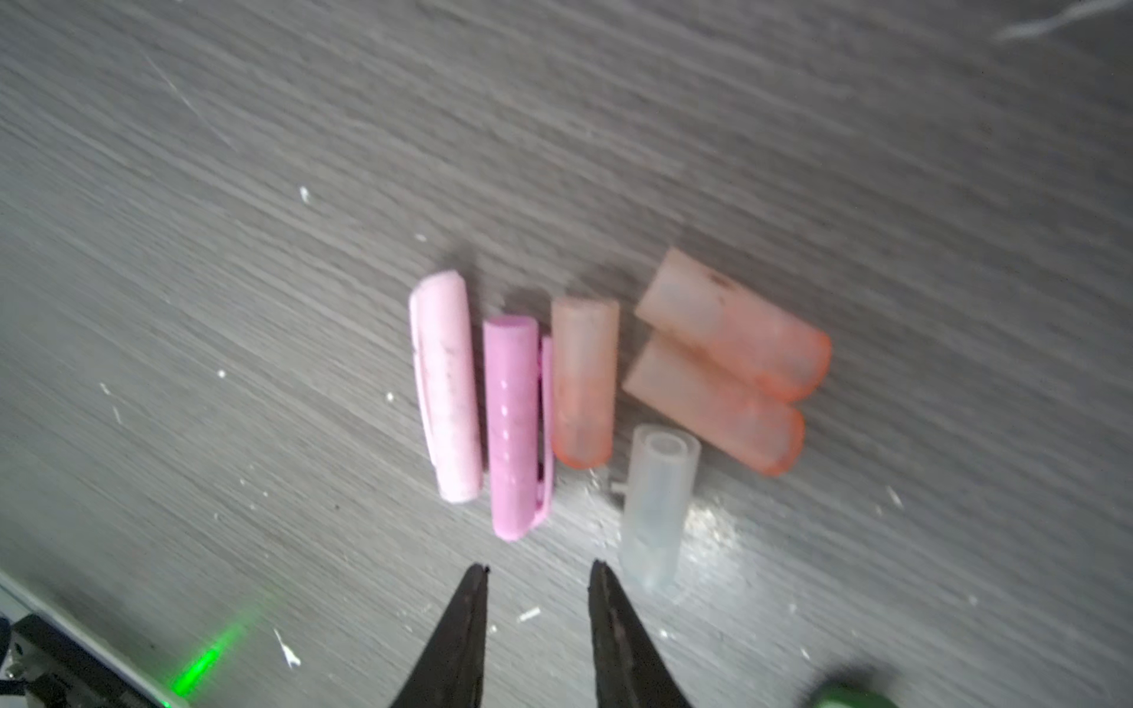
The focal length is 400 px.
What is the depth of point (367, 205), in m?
0.11
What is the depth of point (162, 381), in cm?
15.0
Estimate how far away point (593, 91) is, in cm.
8.4
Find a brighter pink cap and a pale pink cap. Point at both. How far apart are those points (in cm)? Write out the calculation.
Brighter pink cap: at (512, 429), depth: about 9.9 cm
Pale pink cap: at (444, 387), depth: about 10.1 cm
Difference in the image plane: about 2.0 cm
Depth difference = 10.1 - 9.9 = 0.2 cm
Total distance = sqrt(difference in the image plane^2 + depth difference^2) = sqrt(2.0^2 + 0.2^2) = 2.0 cm
